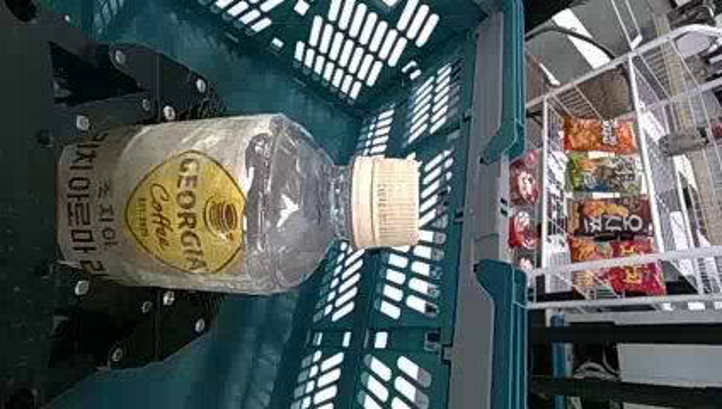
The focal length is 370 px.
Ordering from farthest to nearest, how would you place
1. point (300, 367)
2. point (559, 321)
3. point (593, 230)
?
1. point (559, 321)
2. point (593, 230)
3. point (300, 367)

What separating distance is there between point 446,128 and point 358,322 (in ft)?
0.609

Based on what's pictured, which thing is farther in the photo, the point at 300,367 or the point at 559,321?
the point at 559,321

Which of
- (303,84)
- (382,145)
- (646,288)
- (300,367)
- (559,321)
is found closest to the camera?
(300,367)

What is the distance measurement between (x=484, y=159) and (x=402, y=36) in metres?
0.192

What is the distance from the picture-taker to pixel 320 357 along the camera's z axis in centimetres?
33.6

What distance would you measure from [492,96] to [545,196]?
95.5 cm

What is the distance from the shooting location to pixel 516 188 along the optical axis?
4.671ft

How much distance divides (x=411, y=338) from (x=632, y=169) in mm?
1281

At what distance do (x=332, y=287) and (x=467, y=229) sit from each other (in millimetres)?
171

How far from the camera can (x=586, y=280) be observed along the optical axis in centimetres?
110.2

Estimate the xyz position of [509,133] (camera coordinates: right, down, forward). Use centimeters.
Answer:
(10.2, -4.9, 26.3)

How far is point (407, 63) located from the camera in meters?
0.420

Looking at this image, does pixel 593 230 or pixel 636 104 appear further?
pixel 593 230

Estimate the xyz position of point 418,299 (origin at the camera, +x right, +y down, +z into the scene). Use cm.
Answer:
(3.7, 6.9, 26.7)

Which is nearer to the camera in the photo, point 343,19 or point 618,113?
point 343,19

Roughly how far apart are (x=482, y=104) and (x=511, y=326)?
0.178 meters

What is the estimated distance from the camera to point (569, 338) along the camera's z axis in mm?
1106

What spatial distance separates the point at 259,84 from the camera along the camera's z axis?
435 millimetres

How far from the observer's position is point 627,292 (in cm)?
105.1

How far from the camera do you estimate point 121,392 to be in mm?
288

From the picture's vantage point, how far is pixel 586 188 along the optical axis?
1.218 meters

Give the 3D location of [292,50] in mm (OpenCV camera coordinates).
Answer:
(-87, -178, 431)
